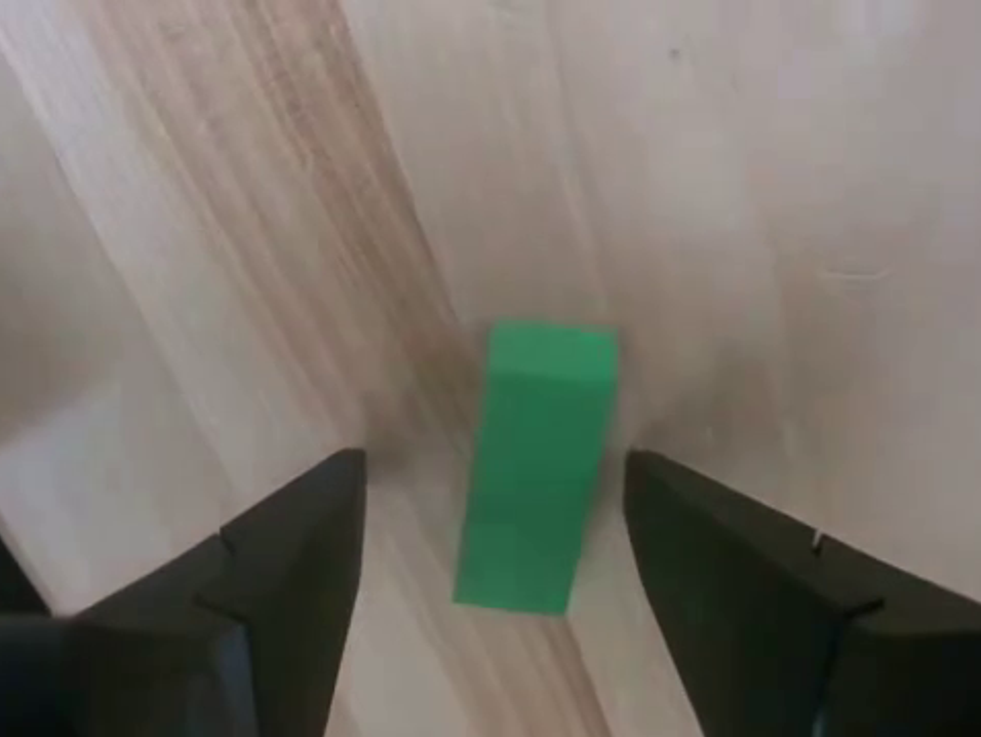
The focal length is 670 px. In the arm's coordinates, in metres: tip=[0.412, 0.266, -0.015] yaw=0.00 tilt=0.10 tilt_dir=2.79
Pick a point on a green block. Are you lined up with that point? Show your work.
Green block: at (553, 368)
Spot straight below the gripper: (512, 479)
Offset right in the image ≈ 0.005 m
Offset up in the image ≈ 0.025 m
Image right, in the arm's axes = (cos(yaw), sin(yaw)) = (cos(0.00), sin(0.00)) = (1.000, 0.000)
Image up, in the arm's axes = (-sin(yaw), cos(yaw)) = (0.000, 1.000)
Move = offset right × image right + offset up × image up = 0.005 × (1.000, 0.000) + 0.025 × (0.000, 1.000) = (0.005, 0.025) m
New position = tip + move = (0.412, 0.266) + (0.005, 0.025) = (0.417, 0.291) m
Length of the move = √(0.005² + 0.025²) = 0.025 m
Lined up (within 0.02 m)? 0.025 ≥ 0.02, so no
